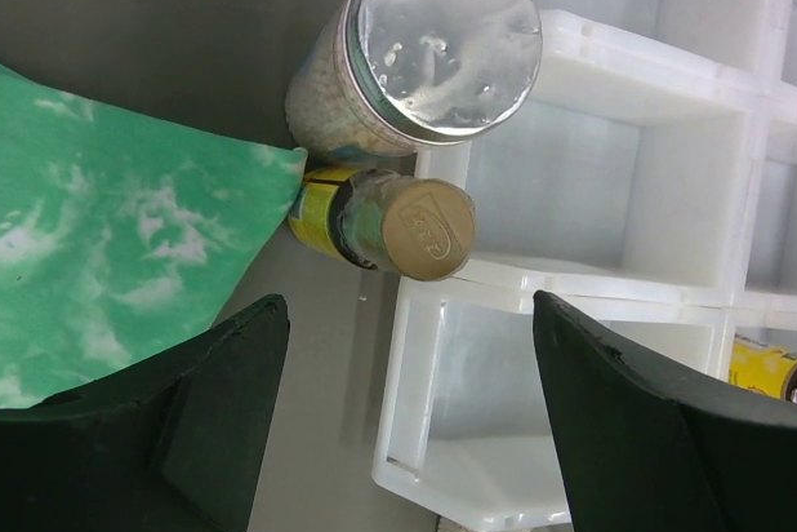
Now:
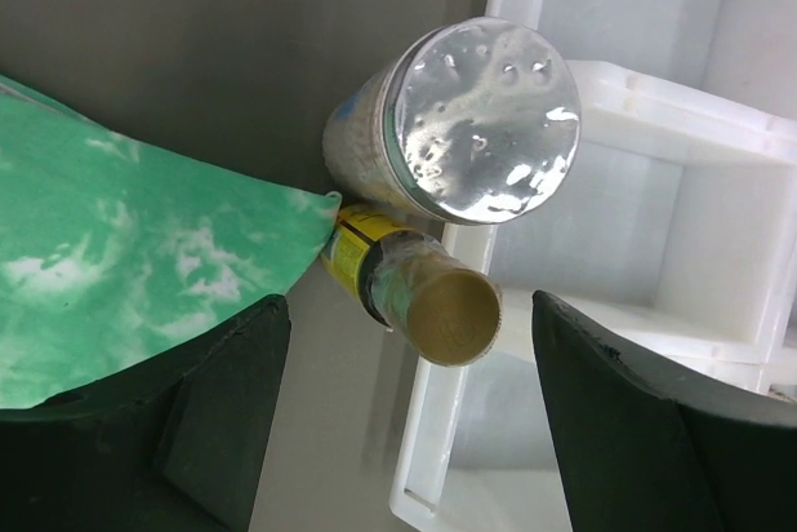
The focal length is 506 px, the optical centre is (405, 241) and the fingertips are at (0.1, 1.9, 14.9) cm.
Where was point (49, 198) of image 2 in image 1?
out of view
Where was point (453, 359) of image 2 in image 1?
[431, 273]
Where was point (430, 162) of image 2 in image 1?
[395, 69]
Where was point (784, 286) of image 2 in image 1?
[742, 228]
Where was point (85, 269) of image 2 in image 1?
[39, 238]
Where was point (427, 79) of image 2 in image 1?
out of view
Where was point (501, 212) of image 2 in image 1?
[468, 123]
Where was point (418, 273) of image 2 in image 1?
[391, 192]
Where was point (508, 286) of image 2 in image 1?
[479, 245]
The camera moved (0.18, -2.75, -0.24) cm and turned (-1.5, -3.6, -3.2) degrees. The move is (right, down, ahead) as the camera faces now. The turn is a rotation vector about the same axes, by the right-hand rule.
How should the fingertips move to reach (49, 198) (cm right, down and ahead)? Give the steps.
Match in image 1: out of view, so can't triangulate
Estimated depth: about 21.2 cm
Right of the camera: about -15.1 cm
Down from the camera: about -1.8 cm
From the fingertips = (right, down, depth) - fingertips = (-15.1, -1.8, 21.2) - (0.1, 1.9, 14.9) = (-15.2, -3.7, 6.3) cm
Between the fingers? no
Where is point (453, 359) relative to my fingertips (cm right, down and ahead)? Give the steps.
Match in image 1: (431, 273)
Lens distortion: small
With the camera's turn undone = (431, 273) rotated by (1.5, 3.6, 3.2) degrees = (461, 262)
Disparity in y = 262 - 359 = -97 px
Pixels from centre = 262 - 241 = 21 px
Depth = (focal length * move down - pixels from centre * move ahead) / disparity = (506 * (-2.75) - 21 * (-0.24)) / (-97) = (-1391.5 - (-5.04)) / (-97) = -1386.46 / (-97) = 14.3 cm
Right of the camera = (x - centre x) * depth / focal length = (453 - 405) * 14.3 / 506 = 1.4 cm
Down from the camera = (y - centre y) * depth / focal length = (359 - 241) * 14.3 / 506 = 3.3 cm
From the fingertips = (right, down, depth) - fingertips = (1.4, 3.3, 14.3) - (0.1, 1.9, 14.9) = (1.3, 1.4, -0.6) cm
Between the fingers? yes
